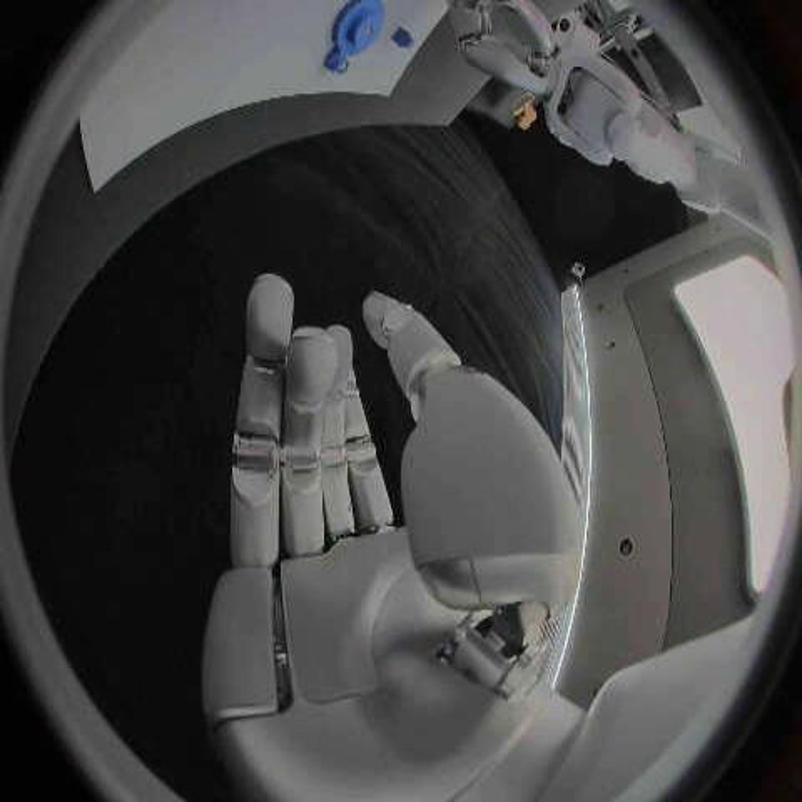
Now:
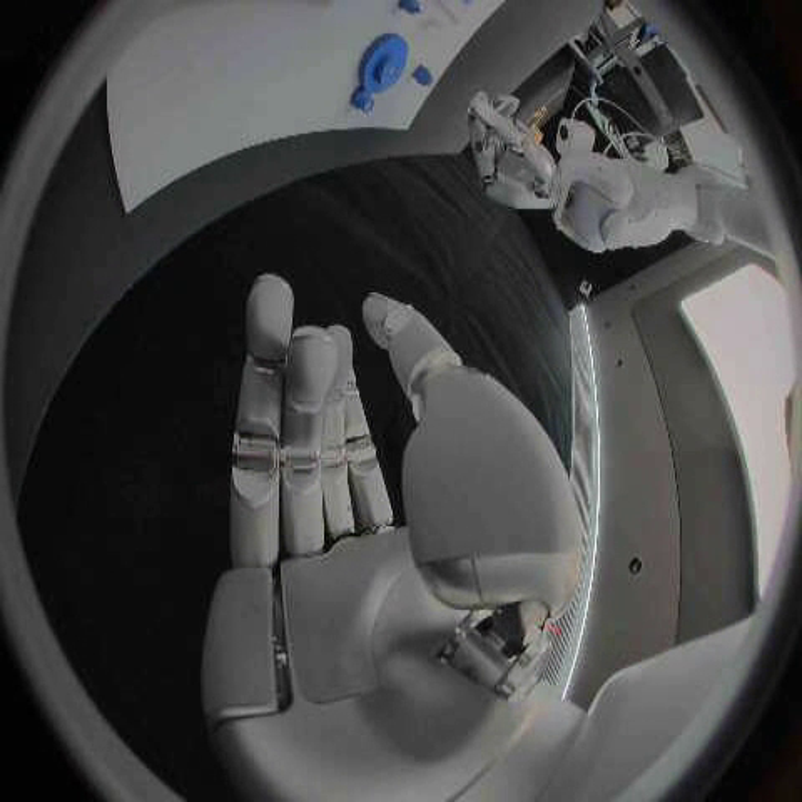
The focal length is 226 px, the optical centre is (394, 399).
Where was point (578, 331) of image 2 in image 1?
[571, 313]
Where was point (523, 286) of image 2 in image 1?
[515, 266]
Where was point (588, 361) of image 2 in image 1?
[580, 343]
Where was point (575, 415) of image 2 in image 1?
[567, 396]
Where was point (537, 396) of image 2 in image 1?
[528, 378]
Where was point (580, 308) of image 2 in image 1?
[573, 289]
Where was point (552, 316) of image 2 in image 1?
[544, 298]
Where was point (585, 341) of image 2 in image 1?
[577, 323]
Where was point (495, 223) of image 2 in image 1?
[486, 202]
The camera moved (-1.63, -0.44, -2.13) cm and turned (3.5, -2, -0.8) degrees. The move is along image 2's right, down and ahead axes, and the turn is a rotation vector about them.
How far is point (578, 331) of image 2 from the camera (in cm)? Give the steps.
Same point in image 1: (571, 313)
Lens distortion: too large to triangulate
Depth ≈ 201.6 cm
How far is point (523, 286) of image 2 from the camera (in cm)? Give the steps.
Same point in image 1: (515, 266)
Lens distortion: too large to triangulate
Depth ≈ 147.2 cm
